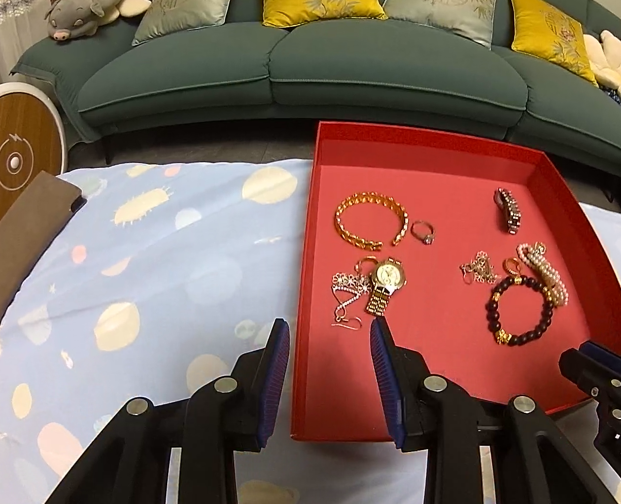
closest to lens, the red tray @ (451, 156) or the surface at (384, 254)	The surface at (384, 254)
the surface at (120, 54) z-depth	80.8 centimeters
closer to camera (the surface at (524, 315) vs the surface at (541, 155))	The surface at (524, 315)
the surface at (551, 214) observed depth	22.8 centimeters
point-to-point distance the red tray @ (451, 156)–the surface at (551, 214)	12.2 centimeters
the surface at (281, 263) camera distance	22.1 centimeters
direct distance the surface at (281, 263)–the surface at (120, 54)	121.7 centimeters
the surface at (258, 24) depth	79.8 centimeters
